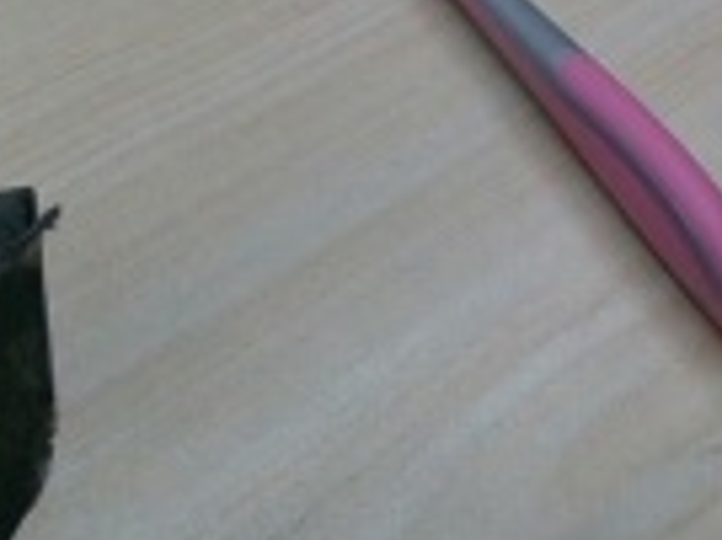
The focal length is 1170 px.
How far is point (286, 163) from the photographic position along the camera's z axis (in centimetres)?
16.2

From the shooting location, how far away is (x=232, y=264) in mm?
153

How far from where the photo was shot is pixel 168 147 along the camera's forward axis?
16.4cm

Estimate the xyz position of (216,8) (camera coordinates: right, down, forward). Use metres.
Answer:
(-0.023, -0.041, 0.179)

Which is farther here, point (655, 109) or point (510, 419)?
point (655, 109)

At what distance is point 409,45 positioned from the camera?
0.577ft

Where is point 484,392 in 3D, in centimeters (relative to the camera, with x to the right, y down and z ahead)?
(1.5, 1.5, 14.3)

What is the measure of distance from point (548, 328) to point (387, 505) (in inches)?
1.23

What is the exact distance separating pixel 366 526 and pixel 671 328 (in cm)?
4.7

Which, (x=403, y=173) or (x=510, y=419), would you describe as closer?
(x=510, y=419)

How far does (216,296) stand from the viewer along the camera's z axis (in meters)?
0.150

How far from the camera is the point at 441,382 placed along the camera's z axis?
0.144 metres

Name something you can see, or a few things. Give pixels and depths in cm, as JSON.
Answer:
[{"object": "toothbrush", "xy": [494, 13], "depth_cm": 17.0}]

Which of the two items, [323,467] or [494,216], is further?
[494,216]

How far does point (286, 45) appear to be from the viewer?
0.575 feet

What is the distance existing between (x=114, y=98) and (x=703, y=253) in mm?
85

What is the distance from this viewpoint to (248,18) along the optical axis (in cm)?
17.8

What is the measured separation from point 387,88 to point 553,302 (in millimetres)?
42
